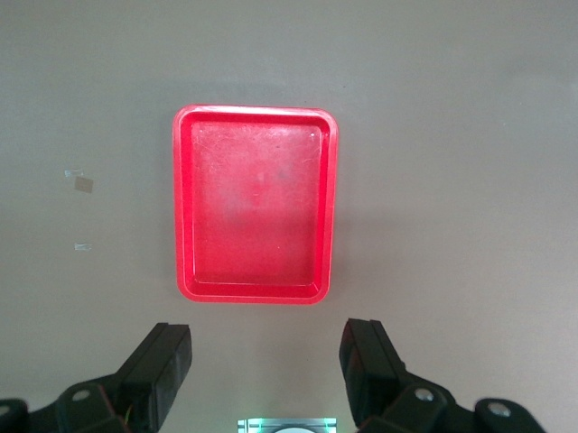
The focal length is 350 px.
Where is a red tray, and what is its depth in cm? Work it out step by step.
Position in the image: (256, 167)
Edges: (251, 301), (256, 107)
Span in pixels = √((256 - 251)² + (301 - 107)²) = 194 px
Real span ≈ 32.9 cm
Distance from the camera = focal length × real span / span in pixels = 350 × 32.9 / 194 = 59.4 cm
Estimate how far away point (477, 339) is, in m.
0.666
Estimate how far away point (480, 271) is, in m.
0.639
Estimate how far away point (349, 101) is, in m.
0.578
